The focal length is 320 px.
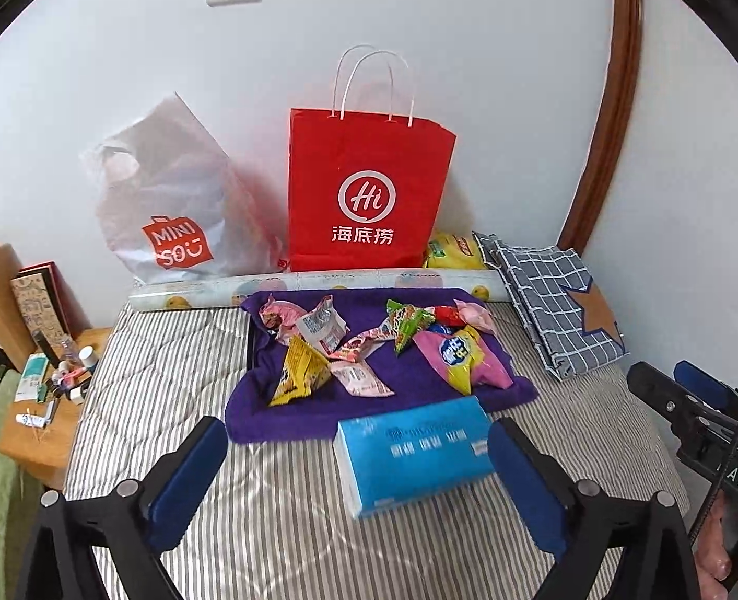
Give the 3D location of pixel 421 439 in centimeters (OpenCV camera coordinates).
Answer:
(4.9, 12.8, 27.5)

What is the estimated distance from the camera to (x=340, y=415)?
1.007 ft

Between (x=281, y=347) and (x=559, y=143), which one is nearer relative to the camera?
(x=281, y=347)

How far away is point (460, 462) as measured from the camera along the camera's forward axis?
261mm

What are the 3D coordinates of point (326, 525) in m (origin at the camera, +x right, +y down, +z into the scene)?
(-0.039, 0.211, 0.248)

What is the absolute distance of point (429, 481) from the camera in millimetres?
245

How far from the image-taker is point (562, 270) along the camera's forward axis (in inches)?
23.82

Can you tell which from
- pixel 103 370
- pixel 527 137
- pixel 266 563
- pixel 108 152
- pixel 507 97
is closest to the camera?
pixel 266 563

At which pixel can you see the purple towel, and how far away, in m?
[414, 384], 0.394 m

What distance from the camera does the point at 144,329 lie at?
1.310ft

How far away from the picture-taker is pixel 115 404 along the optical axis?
29.7 centimetres

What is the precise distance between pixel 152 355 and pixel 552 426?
0.566 meters

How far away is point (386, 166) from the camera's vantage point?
43.0 centimetres

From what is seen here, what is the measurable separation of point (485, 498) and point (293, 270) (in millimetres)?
435

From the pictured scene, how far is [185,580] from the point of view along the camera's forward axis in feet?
0.557

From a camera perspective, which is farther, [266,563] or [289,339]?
[289,339]

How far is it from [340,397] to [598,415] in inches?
15.90

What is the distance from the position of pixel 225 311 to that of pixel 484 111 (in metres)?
0.588
